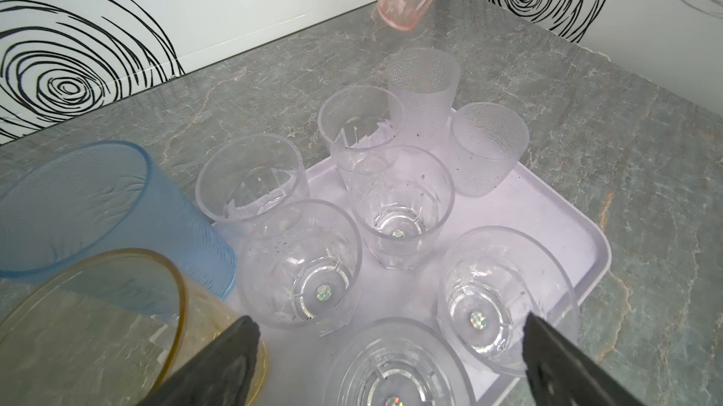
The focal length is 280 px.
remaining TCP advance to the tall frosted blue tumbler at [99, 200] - 99 mm
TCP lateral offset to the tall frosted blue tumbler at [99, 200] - left 201 mm
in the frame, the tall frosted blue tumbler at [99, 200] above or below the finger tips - above
